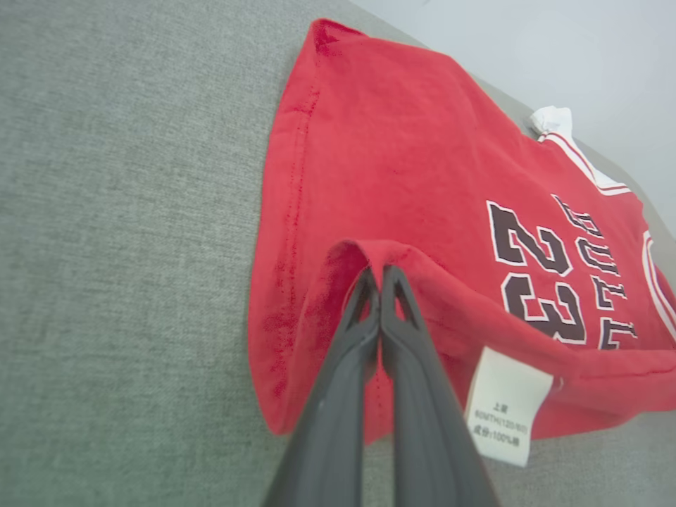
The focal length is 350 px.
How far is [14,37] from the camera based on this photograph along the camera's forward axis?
14.0 centimetres

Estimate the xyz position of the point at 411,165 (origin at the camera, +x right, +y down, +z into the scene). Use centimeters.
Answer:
(4.3, -5.0, 19.4)

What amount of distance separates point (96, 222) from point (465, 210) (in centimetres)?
17.5

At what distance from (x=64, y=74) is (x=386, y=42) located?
166 mm

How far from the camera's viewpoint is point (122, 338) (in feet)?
0.374

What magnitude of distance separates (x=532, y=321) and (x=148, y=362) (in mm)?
202

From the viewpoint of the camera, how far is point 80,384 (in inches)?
4.15

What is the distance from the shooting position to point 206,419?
115mm

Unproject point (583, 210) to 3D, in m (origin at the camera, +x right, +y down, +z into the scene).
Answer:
(0.234, -0.042, 0.299)

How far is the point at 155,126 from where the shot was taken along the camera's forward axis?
0.487 ft

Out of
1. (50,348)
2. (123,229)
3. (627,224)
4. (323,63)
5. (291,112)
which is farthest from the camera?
(627,224)

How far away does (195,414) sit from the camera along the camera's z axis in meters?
0.114

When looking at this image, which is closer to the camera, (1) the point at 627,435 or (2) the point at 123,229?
(2) the point at 123,229

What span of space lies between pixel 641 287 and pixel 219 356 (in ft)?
1.213

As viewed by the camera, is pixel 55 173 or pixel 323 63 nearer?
pixel 55 173

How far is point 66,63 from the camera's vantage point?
0.475 feet

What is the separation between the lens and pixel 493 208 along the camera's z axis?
225mm

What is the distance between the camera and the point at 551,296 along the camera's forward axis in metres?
0.218

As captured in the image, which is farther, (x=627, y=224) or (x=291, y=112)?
(x=627, y=224)

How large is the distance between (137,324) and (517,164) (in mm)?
279

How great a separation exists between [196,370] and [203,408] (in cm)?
1.3

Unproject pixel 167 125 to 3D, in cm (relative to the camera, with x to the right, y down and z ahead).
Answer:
(-7.0, -5.3, 15.1)

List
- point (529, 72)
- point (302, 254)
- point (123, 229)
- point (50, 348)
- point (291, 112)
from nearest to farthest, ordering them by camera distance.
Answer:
point (50, 348)
point (123, 229)
point (302, 254)
point (291, 112)
point (529, 72)
